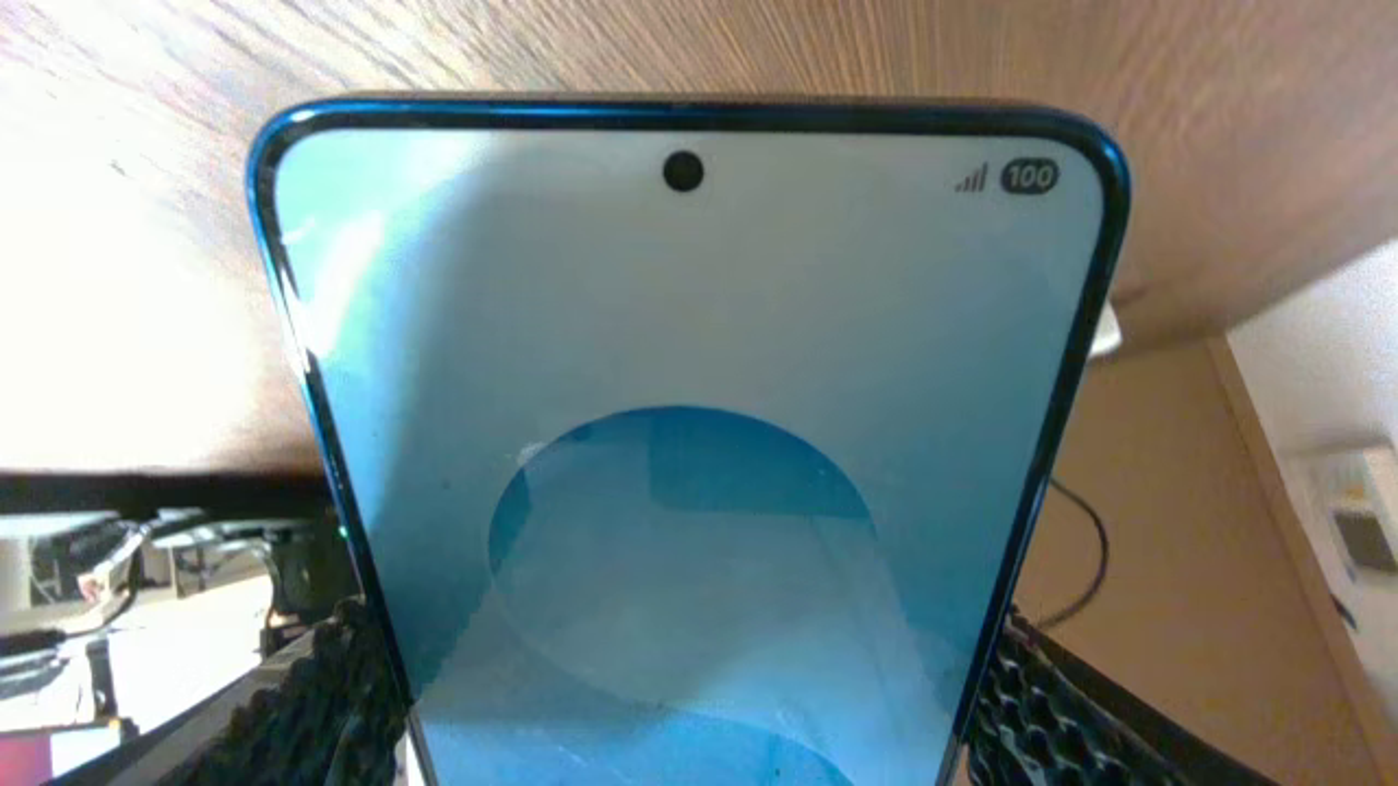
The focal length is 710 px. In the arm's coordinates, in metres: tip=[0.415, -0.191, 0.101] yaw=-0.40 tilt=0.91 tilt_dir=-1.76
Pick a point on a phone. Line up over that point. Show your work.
Phone: at (691, 328)
Spot straight below the gripper: (693, 645)
Error right in the image ~ 0.008 m
Error up in the image ~ 0.037 m
Image right, in the arm's axes = (cos(yaw), sin(yaw)) = (cos(-0.40), sin(-0.40)) = (0.921, -0.389)
Image up, in the arm's axes = (-sin(yaw), cos(yaw)) = (0.389, 0.921)
Move = error right * image right + error up * image up = 0.008 * (0.921, -0.389) + 0.037 * (0.389, 0.921) = (0.022, 0.031) m
New position = tip + move = (0.415, -0.191) + (0.022, 0.031) = (0.437, -0.160) m
Distance to move = sqrt(0.022**2 + 0.031**2) = 0.038 m
Lined up before the move (within 0.02 m)? 0.038 >= 0.02, so no
